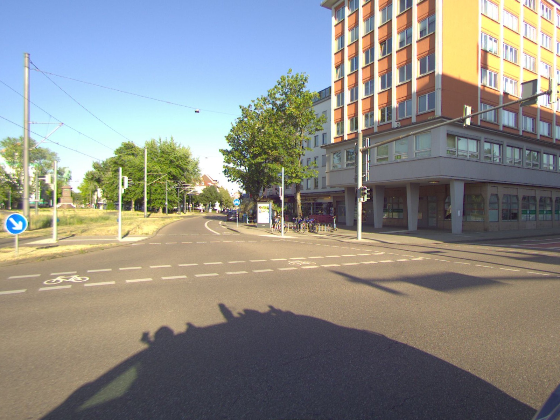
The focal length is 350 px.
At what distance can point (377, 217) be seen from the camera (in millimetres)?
32871

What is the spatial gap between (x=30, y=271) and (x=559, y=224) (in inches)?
1681

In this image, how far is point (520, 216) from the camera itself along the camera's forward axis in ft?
99.9

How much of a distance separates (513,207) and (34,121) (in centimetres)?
3789

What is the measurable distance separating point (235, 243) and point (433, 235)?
13.7m

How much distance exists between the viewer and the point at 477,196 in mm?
29325

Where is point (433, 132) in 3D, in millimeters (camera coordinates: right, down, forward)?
(11158, -5419, 24738)

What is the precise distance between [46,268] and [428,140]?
24.7 meters

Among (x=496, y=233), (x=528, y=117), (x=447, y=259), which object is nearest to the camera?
(x=447, y=259)

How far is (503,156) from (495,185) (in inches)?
100

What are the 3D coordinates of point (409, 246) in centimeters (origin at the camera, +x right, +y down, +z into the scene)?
(603, 161, 1591)

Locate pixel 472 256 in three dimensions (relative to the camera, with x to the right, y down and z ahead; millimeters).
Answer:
(6695, 1548, 11786)

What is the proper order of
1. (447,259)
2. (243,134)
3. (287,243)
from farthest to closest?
(243,134)
(287,243)
(447,259)

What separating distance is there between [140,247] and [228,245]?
3397mm

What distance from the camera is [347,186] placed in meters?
36.4

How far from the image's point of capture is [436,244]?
1702cm

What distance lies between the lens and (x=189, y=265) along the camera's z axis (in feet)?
30.2

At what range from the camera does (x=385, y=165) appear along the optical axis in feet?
94.3

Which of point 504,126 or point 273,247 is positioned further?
point 504,126

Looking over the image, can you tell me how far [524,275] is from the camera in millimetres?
7916

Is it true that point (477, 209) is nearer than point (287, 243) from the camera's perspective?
No

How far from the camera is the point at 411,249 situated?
14.1m

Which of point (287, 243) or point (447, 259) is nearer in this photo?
point (447, 259)
